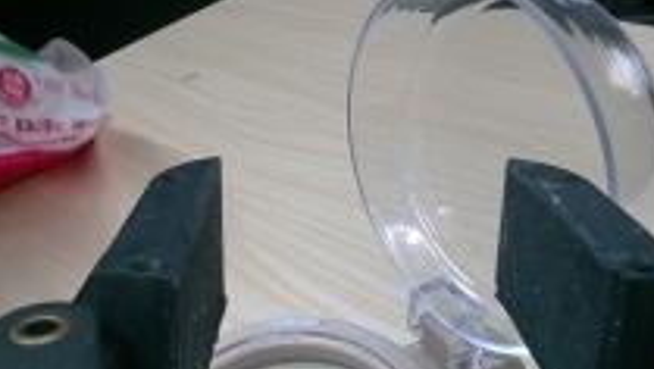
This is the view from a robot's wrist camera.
Estimate depth: the lid located at column 505, row 107. Answer: about 0.156 metres
How much more depth does the surface at column 436, row 279 have than the surface at column 589, row 336? Answer: about 0.090 metres
Straight-line distance, the lid located at column 505, row 107 to the surface at column 546, row 223? Answer: about 0.071 metres
distance the surface at column 204, row 35 and the surface at column 589, row 336 Answer: about 0.556 metres
Pick the nearer of the surface at column 204, row 35 and the surface at column 567, row 20. Answer: the surface at column 567, row 20
In this picture, how far from the camera is the surface at column 564, row 308? Answer: about 0.084 metres
